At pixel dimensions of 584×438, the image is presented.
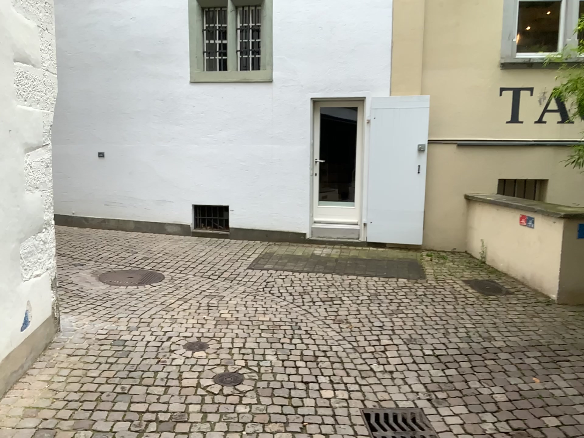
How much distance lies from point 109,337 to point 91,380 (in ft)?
2.37

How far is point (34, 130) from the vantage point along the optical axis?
3357 millimetres

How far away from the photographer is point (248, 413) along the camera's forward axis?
2.88 meters

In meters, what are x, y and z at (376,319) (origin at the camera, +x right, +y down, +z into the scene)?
(0.83, 0.94, 4.55)

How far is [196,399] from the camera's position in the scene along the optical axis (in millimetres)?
3000

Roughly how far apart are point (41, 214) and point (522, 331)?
404 centimetres

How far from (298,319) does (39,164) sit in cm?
252

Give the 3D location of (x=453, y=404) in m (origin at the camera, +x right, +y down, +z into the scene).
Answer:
(1.05, 1.17, 3.08)

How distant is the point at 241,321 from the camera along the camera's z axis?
438 centimetres

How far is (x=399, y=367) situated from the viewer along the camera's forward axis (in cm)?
357

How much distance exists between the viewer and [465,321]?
4.48 metres

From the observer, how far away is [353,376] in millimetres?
3420

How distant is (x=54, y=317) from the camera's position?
3887mm

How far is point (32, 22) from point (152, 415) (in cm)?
271

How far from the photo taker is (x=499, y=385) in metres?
3.30

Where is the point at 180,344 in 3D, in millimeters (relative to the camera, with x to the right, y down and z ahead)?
(-836, 979, 3803)
